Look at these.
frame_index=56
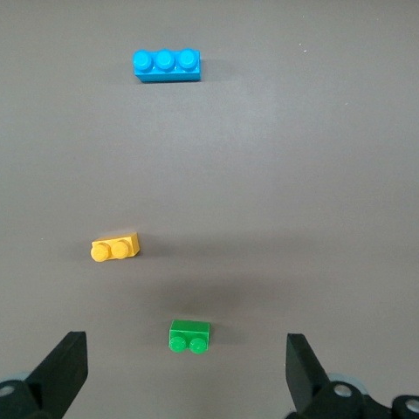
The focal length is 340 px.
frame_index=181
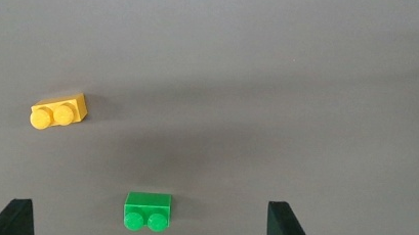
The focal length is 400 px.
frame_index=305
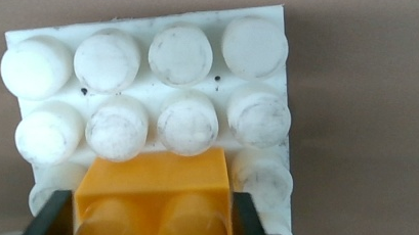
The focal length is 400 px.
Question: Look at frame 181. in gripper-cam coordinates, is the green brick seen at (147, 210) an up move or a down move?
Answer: down

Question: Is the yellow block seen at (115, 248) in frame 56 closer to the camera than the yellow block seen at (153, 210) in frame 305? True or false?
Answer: false

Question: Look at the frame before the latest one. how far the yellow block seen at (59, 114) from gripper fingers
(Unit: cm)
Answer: 37.9 cm

